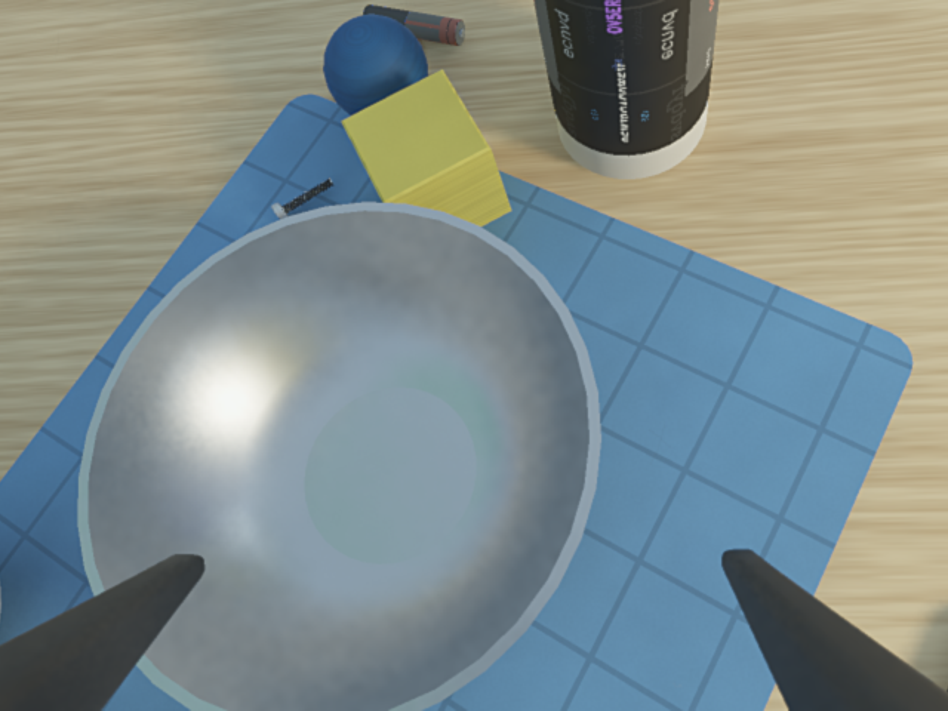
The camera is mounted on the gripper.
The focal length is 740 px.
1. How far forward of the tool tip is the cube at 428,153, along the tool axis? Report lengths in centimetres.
Roughly 12.7 centimetres
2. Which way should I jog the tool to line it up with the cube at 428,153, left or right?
Left
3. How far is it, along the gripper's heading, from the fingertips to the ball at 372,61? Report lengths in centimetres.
Roughly 15.6 centimetres
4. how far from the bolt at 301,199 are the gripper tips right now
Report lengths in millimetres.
Roughly 200 millimetres
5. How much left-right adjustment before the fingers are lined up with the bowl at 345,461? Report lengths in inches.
Left by 2.0 inches
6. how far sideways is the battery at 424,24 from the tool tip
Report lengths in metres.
Left by 0.031 metres
